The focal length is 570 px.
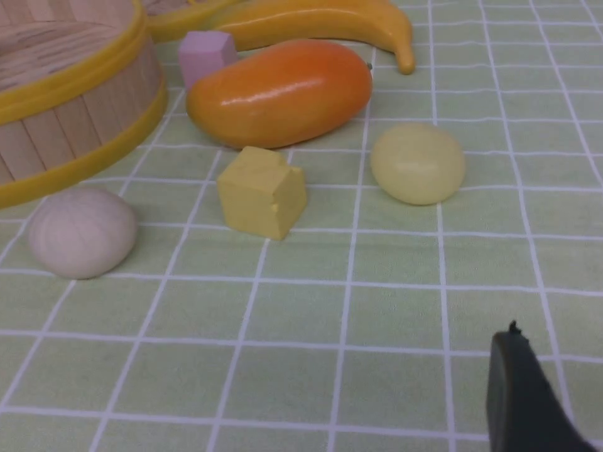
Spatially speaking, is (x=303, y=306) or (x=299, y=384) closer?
(x=299, y=384)

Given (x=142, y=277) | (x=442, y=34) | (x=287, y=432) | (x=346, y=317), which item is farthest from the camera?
(x=442, y=34)

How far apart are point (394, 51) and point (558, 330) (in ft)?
0.912

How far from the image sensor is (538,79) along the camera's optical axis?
0.426m

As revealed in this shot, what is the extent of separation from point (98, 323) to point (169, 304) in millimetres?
34

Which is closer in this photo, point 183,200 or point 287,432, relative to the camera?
point 287,432

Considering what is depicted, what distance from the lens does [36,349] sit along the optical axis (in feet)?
0.920

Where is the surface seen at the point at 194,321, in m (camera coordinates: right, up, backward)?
(-0.052, -0.047, -0.284)

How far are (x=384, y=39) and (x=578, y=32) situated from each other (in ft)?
0.558

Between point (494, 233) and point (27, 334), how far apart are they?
244 millimetres

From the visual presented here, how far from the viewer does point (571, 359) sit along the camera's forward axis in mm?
244

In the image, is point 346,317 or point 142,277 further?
point 142,277

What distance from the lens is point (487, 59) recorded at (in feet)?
1.493

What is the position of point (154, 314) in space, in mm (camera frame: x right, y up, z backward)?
(-72, -44, -289)

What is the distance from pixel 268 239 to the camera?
32.2 cm

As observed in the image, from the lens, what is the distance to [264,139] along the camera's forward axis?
37.0 cm

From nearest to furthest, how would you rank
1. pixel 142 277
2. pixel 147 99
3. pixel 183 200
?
pixel 142 277 < pixel 183 200 < pixel 147 99

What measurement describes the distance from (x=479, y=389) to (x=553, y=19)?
15.54 inches

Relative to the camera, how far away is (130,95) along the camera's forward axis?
38.7 cm

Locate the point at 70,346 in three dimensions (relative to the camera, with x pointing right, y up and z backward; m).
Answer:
(-0.108, -0.057, -0.280)

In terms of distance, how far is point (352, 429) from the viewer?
0.232 metres

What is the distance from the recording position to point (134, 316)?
29.0 cm

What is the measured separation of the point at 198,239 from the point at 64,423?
0.116 m
